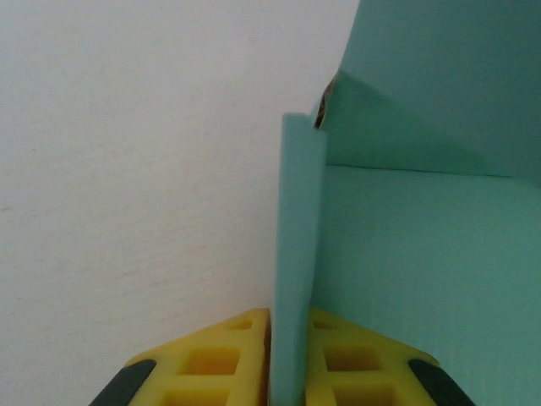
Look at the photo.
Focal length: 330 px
[request] depth from camera for the surface at x=101, y=301
[reply] 9.4 centimetres.
[request] What distance is the surface at x=155, y=214 from the camera at?
[reply] I'd estimate 9.6 centimetres.
[request] From the camera's point of view, which is nearer: the surface at x=269, y=378 or the surface at x=65, y=136?
[reply] I'd say the surface at x=269, y=378.
[request] What's the camera's distance to the surface at x=175, y=277?
[reply] The surface at x=175, y=277 sits about 9.5 centimetres away.
[request] Tell me the distance between the surface at x=65, y=136 and the surface at x=269, y=378.
[reply] ~8.7 centimetres
[request] Need depth of the surface at x=232, y=136 from the camera.
[reply] It's roughly 9.9 centimetres from the lens.
[request] What is the depth value of the surface at x=82, y=358?
[reply] Roughly 9.3 centimetres from the viewpoint.
